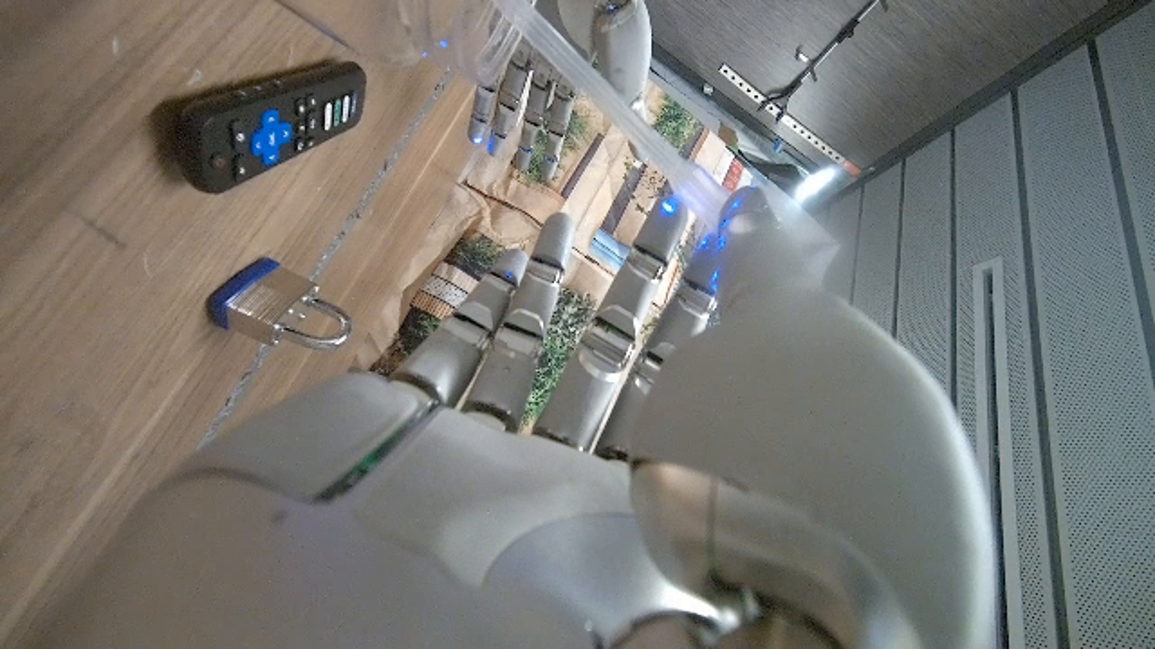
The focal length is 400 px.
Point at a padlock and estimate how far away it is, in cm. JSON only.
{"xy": [266, 296], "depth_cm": 27.3}
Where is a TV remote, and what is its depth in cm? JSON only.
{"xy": [249, 127], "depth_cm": 20.2}
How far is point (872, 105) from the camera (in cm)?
177.2
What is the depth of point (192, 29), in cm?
17.4
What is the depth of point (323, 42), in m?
0.25
